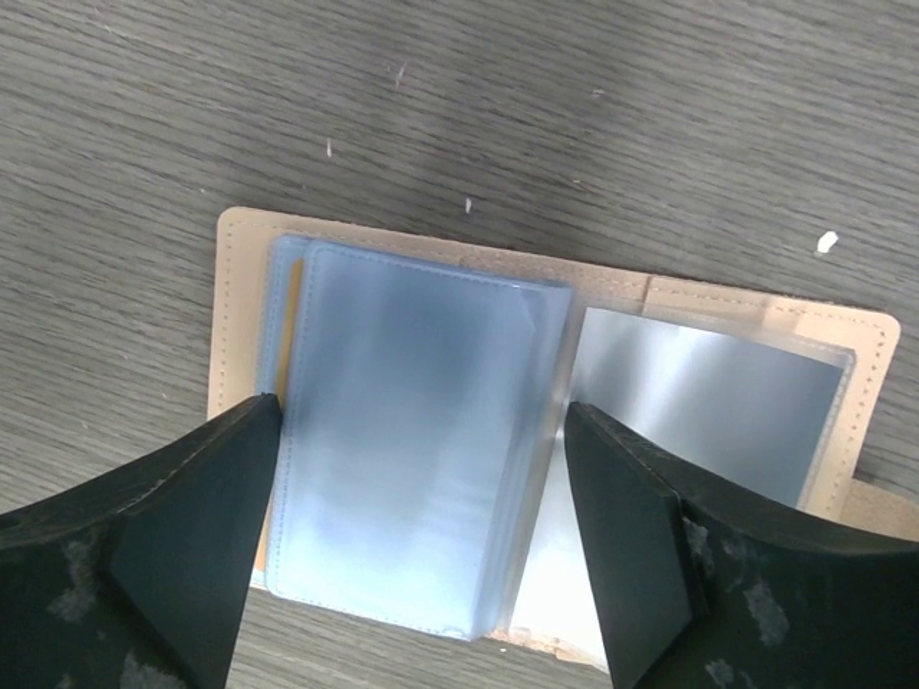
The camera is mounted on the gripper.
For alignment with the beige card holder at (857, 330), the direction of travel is right.
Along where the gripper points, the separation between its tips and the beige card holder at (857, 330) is 0.4 inches.
